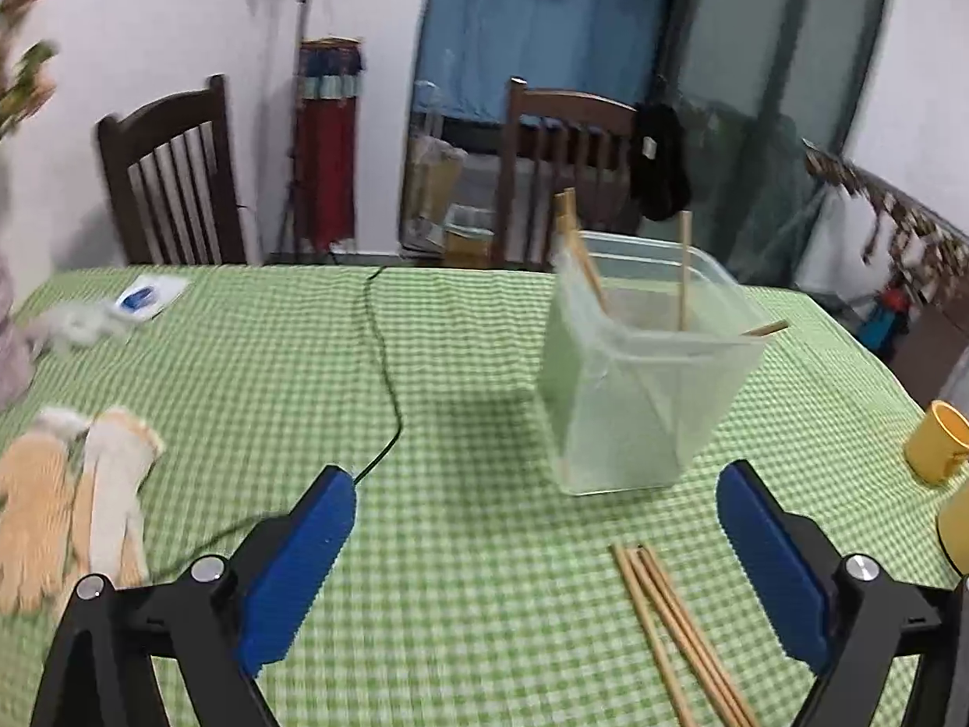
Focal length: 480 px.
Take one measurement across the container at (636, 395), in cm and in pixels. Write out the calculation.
Physical size ≈ 22.0 cm
Edges: (635, 488), (669, 243)
Size in pixels = √((669 − 635)² + (488 − 243)²) = 247 px
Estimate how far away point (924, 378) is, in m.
1.796
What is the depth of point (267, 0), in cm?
109.8
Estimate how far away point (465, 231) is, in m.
1.854
